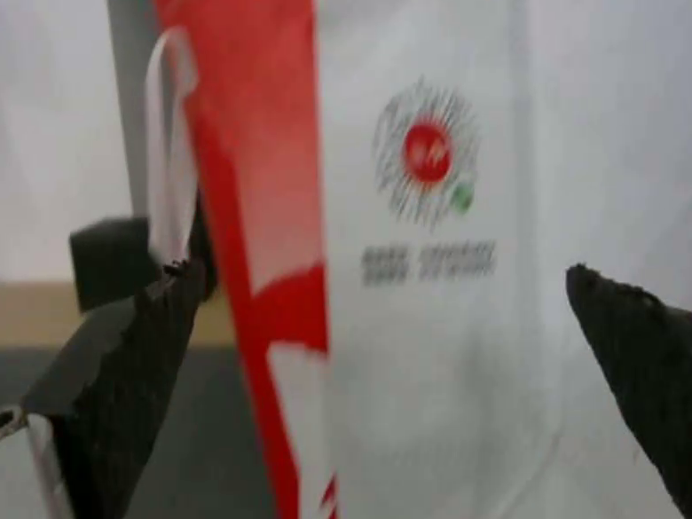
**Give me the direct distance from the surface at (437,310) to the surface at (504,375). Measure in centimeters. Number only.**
3.7

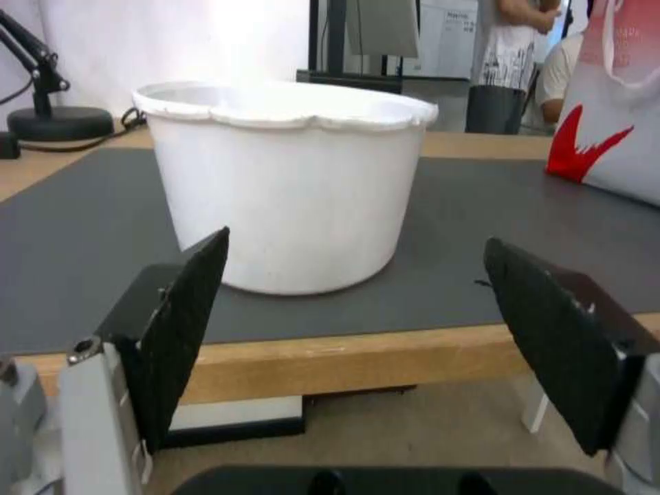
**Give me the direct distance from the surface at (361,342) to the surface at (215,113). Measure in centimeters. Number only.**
12.9

